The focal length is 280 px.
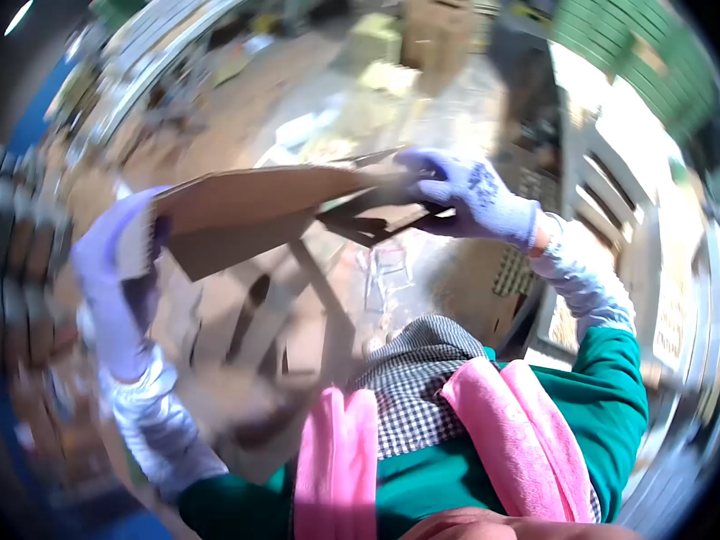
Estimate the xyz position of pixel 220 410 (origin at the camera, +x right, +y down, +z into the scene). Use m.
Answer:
(-0.692, 0.722, 1.141)

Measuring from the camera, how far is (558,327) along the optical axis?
0.577 m

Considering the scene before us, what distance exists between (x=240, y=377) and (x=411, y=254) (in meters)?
1.088

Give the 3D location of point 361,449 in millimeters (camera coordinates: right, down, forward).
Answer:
(4, 175, 229)

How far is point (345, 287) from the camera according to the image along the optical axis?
1478mm

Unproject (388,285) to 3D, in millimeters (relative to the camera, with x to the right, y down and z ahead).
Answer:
(150, 84, 1462)

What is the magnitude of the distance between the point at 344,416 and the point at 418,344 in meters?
0.481

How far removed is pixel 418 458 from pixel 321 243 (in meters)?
0.825

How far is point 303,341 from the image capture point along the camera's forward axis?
137.9cm

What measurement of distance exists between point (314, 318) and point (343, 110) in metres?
1.135

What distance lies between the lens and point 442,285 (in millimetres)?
1476

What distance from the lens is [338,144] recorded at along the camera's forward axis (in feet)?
4.473

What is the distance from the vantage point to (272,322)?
4.189ft

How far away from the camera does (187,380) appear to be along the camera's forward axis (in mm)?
1163

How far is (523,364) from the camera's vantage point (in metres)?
0.265

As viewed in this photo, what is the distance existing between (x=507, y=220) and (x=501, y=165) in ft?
5.164

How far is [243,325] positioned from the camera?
1.204m
